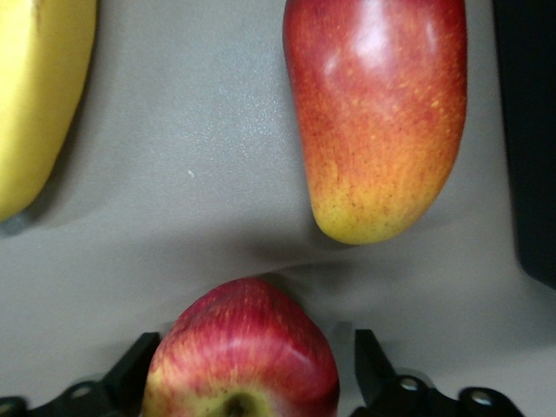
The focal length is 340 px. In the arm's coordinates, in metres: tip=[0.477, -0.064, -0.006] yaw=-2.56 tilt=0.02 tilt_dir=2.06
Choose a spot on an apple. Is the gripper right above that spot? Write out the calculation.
Apple: at (241, 352)
Where the gripper would land: (259, 338)
Error right in the image ≈ -0.002 m
Error up in the image ≈ 0.024 m, after correcting for the viewing angle (in raw pixels, the point is below the landing spot)
Image right, in the arm's axes = (cos(yaw), sin(yaw)) = (cos(-2.56), sin(-2.56)) = (-0.836, -0.549)
Image up, in the arm's axes = (-sin(yaw), cos(yaw)) = (0.549, -0.836)
Move = error right × image right + error up × image up = -0.002 × (-0.836, -0.549) + 0.024 × (0.549, -0.836) = (0.015, -0.019) m
New position = tip + move = (0.477, -0.064) + (0.015, -0.019) = (0.492, -0.083) m
Length of the move = √(0.015² + (-0.019)²) = 0.024 m
Lined up (within 0.02 m)? 0.024 ≥ 0.02, so no
